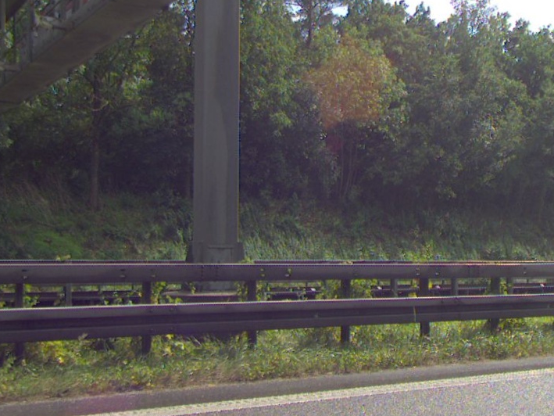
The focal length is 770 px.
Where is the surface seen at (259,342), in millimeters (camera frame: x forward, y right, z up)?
(8648, -207, -1468)

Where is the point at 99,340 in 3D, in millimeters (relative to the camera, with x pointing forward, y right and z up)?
(9400, -2192, -1574)

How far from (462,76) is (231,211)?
145 ft

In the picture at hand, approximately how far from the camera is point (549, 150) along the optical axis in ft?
180

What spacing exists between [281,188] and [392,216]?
6810 millimetres

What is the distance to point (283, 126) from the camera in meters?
45.0

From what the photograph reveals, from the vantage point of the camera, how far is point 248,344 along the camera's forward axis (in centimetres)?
832

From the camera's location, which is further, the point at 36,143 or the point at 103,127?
the point at 103,127

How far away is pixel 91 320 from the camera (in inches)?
296

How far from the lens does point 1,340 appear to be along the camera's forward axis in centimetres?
787

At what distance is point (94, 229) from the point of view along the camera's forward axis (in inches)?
1365

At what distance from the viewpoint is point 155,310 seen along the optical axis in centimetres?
791

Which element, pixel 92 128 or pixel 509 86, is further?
pixel 509 86

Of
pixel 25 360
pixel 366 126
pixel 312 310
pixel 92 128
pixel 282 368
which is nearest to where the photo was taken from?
pixel 25 360

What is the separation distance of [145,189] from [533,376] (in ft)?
110

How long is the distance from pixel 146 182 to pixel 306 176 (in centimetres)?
1153

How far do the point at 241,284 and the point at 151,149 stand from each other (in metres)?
31.0

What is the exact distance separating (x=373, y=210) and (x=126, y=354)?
129ft

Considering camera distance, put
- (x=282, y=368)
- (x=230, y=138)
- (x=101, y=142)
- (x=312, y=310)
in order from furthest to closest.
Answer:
(x=101, y=142) > (x=230, y=138) > (x=312, y=310) > (x=282, y=368)

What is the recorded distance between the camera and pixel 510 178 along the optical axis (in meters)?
53.5

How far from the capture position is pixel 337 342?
9.03 meters

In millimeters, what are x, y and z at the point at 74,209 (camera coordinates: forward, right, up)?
(35969, -9531, -46)

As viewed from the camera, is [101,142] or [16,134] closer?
[16,134]
